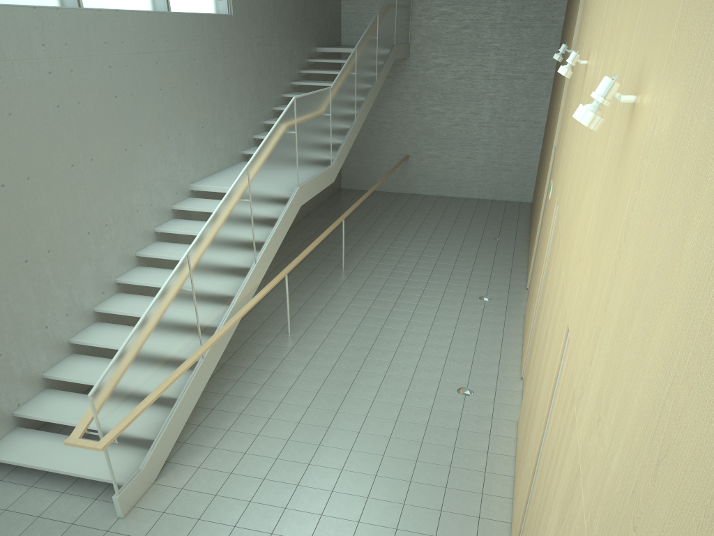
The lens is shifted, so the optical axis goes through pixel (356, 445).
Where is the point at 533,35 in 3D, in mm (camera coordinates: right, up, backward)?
(3664, 8496, -12279)

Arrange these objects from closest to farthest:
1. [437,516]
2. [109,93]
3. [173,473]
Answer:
[437,516] < [173,473] < [109,93]

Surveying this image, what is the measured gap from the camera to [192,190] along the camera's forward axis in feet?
26.4

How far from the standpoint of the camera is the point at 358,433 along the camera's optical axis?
6011 millimetres

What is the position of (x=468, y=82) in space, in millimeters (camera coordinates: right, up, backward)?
(2460, 7982, -13020)

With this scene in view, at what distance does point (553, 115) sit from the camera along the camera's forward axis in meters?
9.84

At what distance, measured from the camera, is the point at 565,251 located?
4.07m

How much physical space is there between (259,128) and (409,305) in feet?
13.6

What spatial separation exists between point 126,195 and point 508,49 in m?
9.87

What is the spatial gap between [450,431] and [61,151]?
4665 mm

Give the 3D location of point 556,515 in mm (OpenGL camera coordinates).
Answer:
(876, -306, -2597)

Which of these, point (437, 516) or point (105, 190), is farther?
point (105, 190)

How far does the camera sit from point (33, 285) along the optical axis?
562cm

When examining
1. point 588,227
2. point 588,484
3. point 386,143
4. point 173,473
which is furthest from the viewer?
point 386,143

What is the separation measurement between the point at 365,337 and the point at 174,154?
11.0 ft

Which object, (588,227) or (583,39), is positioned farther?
(583,39)

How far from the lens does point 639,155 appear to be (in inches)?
80.4

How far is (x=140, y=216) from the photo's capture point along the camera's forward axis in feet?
23.2

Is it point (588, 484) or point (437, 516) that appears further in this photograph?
point (437, 516)

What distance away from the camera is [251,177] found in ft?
20.7

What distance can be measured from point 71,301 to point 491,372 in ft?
15.5

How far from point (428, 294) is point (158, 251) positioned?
403 cm

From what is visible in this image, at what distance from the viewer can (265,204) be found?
678 cm
